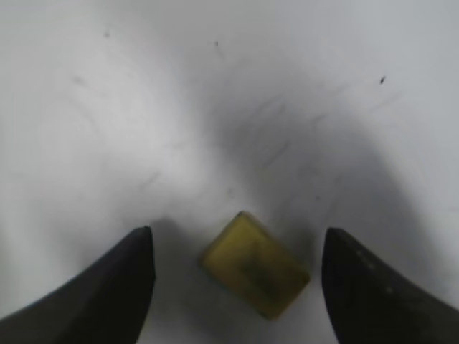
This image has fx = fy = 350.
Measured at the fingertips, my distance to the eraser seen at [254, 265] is 0.2 in.
